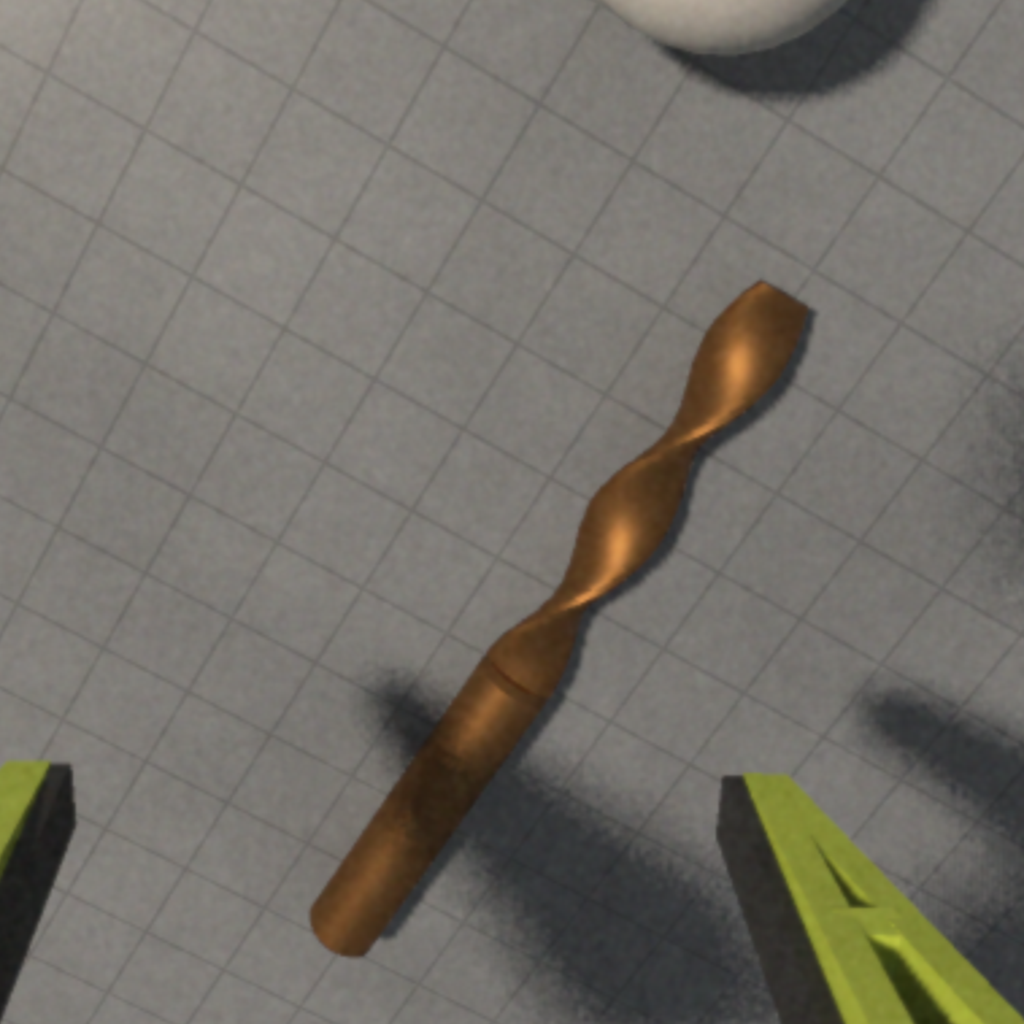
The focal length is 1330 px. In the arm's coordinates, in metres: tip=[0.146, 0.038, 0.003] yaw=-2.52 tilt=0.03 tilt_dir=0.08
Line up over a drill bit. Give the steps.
Drill bit: pixel (549, 633)
Going straight down, the gripper lands at: (411, 533)
Error right in the picture ≈ 0.021 m
Error up in the picture ≈ -0.012 m
Picture right, in the arm's axes = (cos(yaw), sin(yaw)) = (cos(-2.52), sin(-2.52)) = (-0.813, -0.582)
Picture up, in the arm's axes = (-sin(yaw), cos(yaw)) = (0.582, -0.813)
Move = error right * picture right + error up * picture up = 0.021 * (-0.813, -0.582) + (-0.012) * (0.582, -0.813) = (-0.024, -0.002) m
Goal = tip + move = (0.146, 0.038) + (-0.024, -0.002) = (0.122, 0.036) m
Distance to move = sqrt((-0.024)^2 + (-0.002)^2) = 0.024 m
Lined up to begin with (within 0.02 m)? 0.024 >= 0.02, so no
